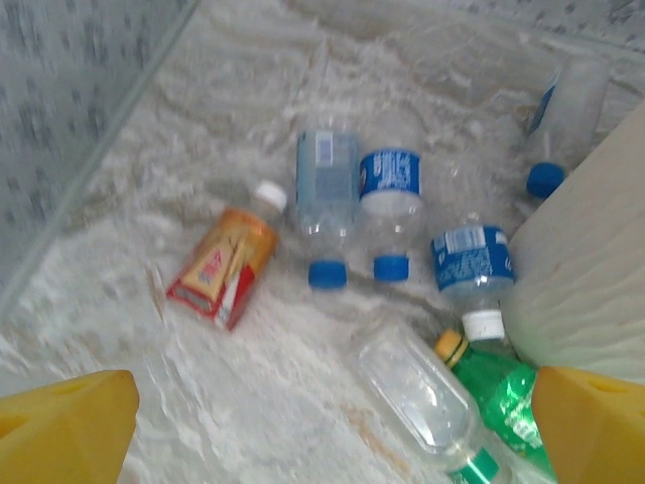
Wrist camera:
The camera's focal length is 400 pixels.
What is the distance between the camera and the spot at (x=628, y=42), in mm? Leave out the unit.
498

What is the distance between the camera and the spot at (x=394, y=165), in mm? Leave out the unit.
346

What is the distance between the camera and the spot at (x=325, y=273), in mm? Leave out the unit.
328

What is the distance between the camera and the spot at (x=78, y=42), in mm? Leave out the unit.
404

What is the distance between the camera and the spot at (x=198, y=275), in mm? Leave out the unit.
303

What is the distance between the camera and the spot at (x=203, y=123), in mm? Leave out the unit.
426

